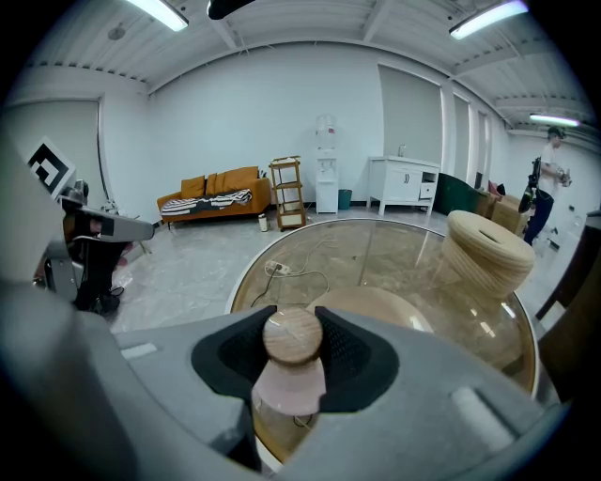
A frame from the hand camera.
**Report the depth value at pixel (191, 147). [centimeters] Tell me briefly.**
From the viewpoint of this photo, pixel (191, 147) is 179.5cm away.

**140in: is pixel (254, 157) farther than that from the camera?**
no

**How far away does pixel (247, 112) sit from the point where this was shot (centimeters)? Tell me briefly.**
Seen from the camera, pixel (247, 112) lies at a depth of 160.8cm.

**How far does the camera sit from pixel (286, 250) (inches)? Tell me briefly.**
Pixel (286, 250) is at a depth of 15.4in.

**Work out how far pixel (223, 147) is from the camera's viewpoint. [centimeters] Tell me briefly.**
From the lens, pixel (223, 147) is about 183.4cm away.

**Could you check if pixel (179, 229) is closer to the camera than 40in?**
no

